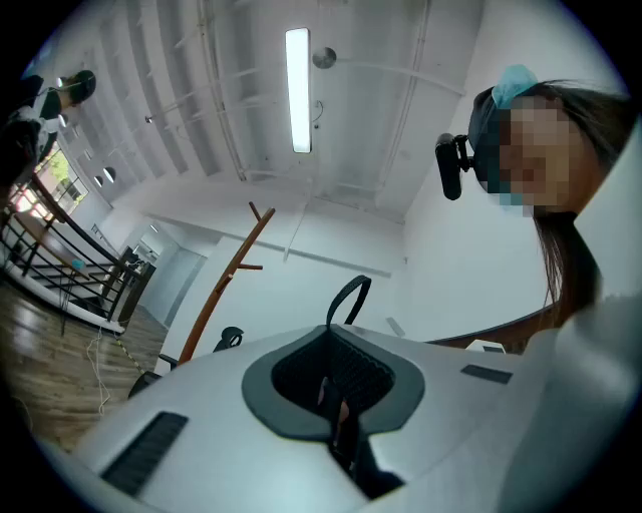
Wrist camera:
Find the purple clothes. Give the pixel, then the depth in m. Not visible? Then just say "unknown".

unknown

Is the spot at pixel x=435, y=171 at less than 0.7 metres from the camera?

no

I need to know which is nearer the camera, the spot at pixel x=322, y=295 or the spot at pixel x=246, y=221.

the spot at pixel x=322, y=295

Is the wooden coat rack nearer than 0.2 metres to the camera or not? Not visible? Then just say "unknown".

no

